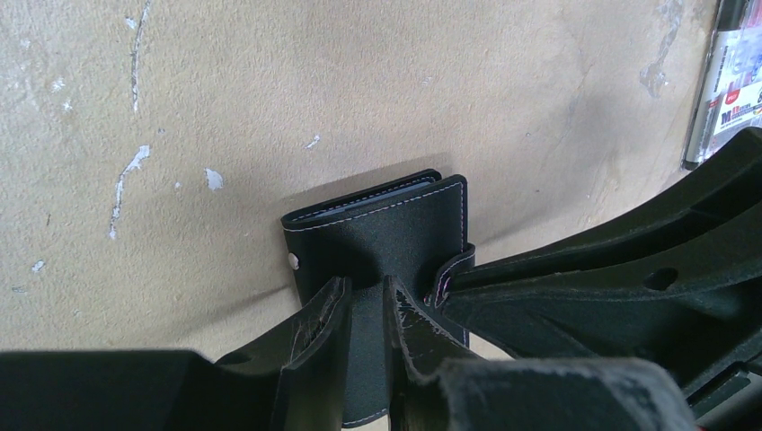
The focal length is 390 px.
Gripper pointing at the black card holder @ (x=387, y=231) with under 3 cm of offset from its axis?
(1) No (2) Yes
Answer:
2
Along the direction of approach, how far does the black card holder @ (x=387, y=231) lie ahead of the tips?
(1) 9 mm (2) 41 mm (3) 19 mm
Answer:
3
